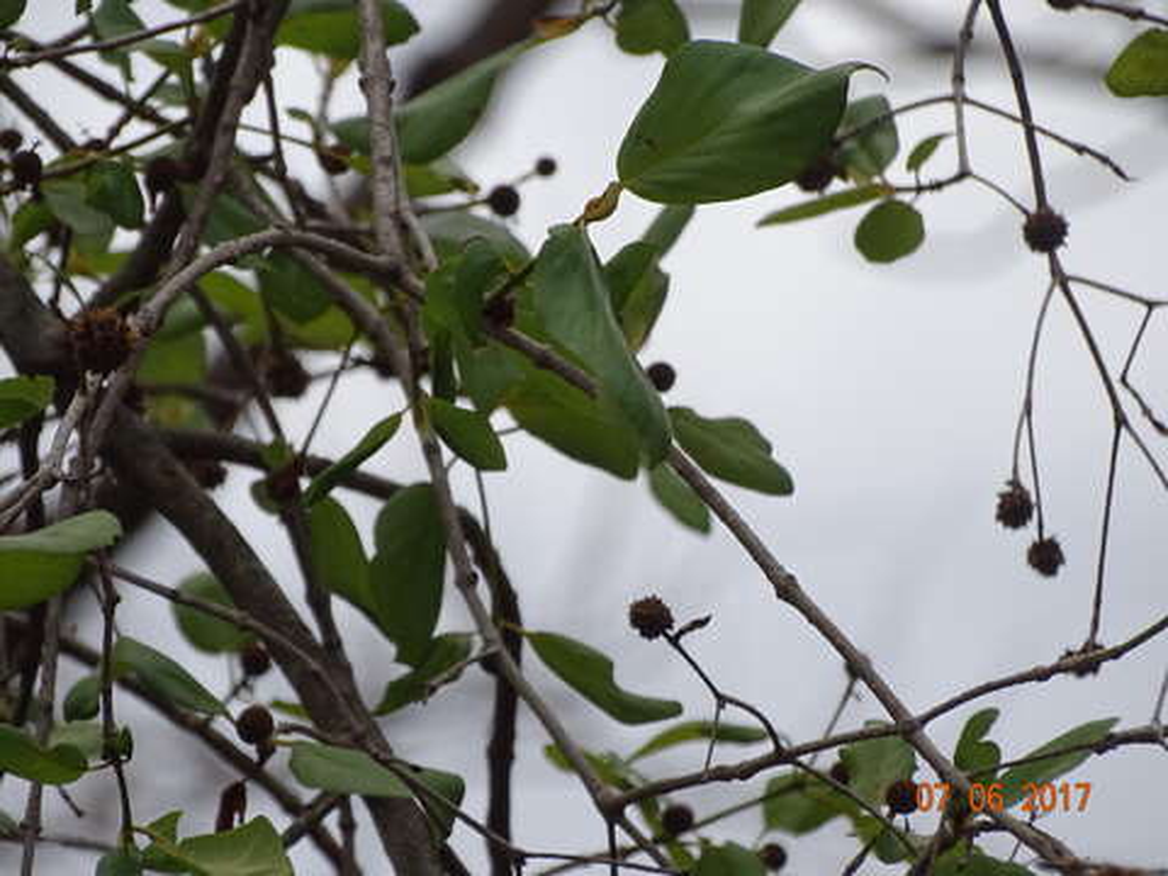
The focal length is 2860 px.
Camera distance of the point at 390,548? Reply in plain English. Its depth is about 99.0cm.
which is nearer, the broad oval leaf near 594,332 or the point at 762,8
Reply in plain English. The broad oval leaf near 594,332 is nearer.
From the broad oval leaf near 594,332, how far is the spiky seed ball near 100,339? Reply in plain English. My estimate is 14.9cm.
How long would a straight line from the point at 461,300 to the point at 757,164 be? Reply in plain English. 10.8cm or so.
